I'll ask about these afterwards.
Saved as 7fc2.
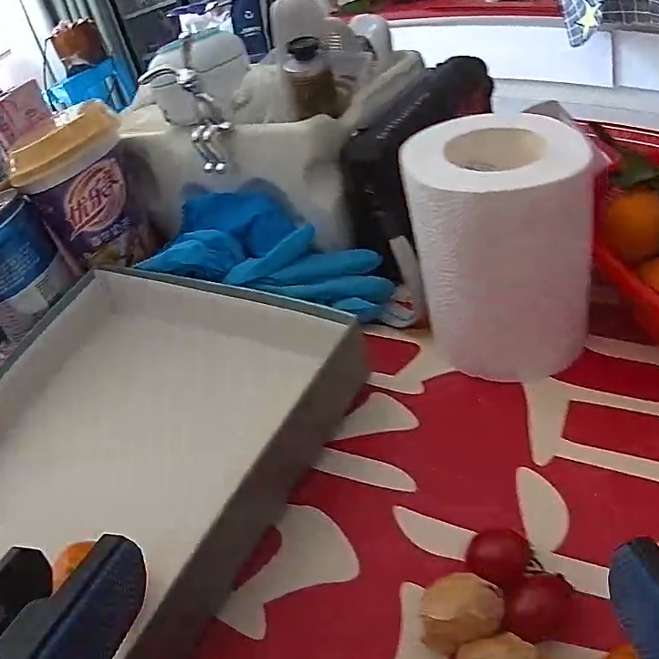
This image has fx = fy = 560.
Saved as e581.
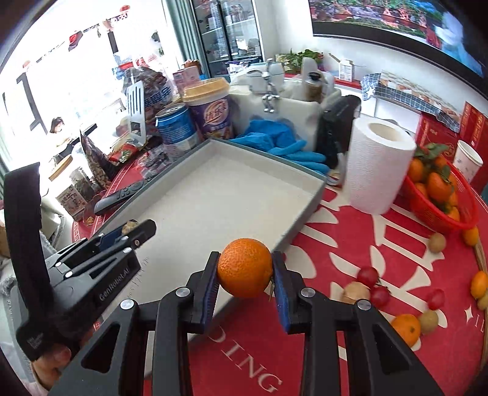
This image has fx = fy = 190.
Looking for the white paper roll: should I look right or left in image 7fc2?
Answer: right
